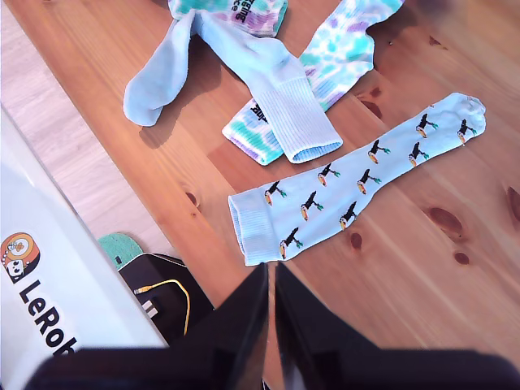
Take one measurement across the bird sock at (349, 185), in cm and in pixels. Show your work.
True size: about 29.8 cm
Edge pixels: (237, 238), (485, 123)
Apparent size = sqrt((485 - 237)^2 + (238 - 123)^2) = 273 px
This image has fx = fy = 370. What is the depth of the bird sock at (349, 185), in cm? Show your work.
Distance from the camera = focal length * true size / apparent size = 370 * 29.8 / 273 = 40.4 cm
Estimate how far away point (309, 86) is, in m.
0.432
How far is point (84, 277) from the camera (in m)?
0.351
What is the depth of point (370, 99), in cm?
43.9
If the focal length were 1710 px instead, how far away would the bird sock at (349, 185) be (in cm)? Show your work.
Distance from the camera = focal length * true size / apparent size = 1710 * 29.8 / 273 = 186.7 cm
